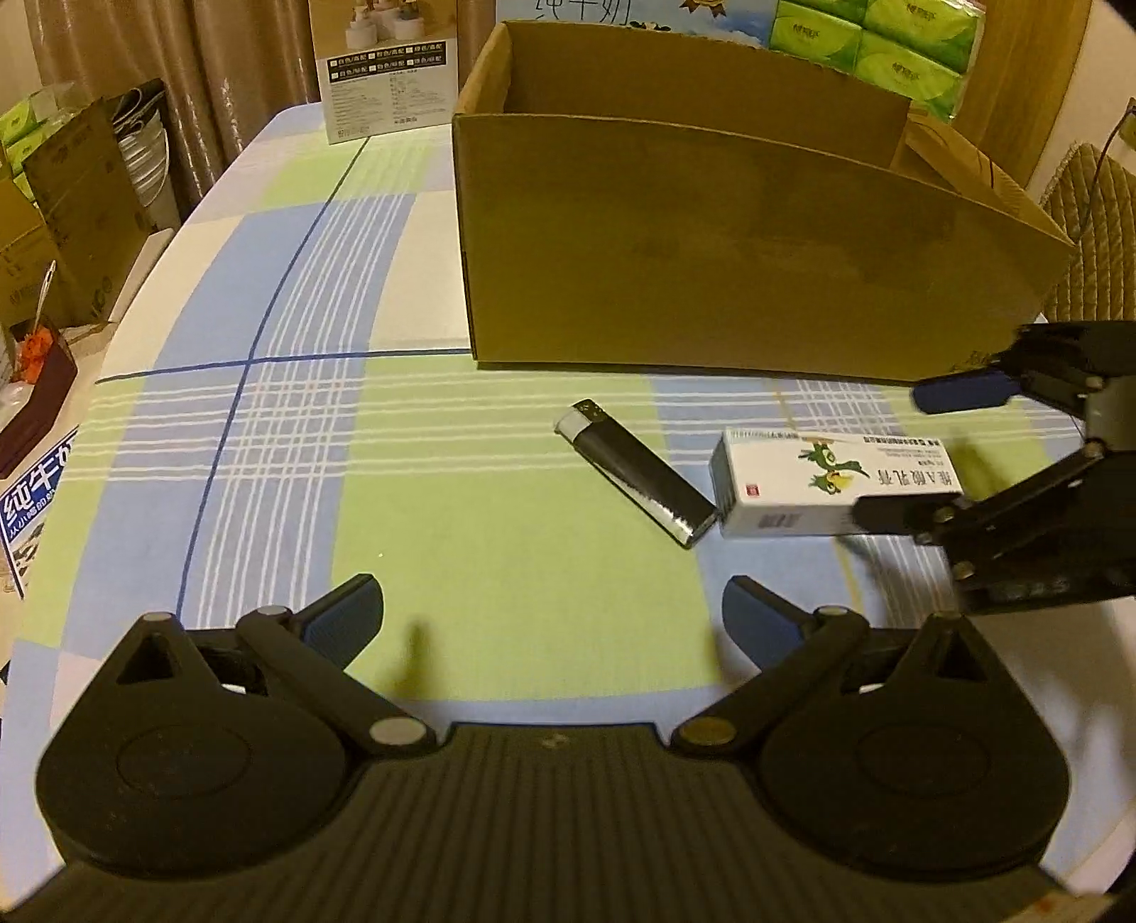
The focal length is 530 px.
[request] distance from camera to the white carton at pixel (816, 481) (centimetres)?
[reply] 19.9 centimetres, roughly.
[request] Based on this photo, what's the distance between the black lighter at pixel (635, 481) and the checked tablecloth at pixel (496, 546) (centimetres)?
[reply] ~6.3 centimetres
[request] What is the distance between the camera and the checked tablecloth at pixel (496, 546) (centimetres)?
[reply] 20.7 centimetres.
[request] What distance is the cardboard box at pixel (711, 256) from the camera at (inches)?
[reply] It's about 8.0 inches away.
